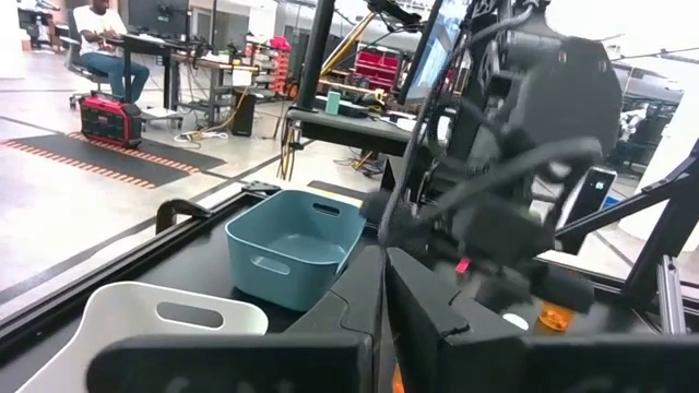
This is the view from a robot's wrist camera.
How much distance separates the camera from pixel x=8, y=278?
4.7 ft.
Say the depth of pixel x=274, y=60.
14.2 ft.
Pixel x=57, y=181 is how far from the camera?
7.5 ft.
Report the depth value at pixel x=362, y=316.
0.2 ft.
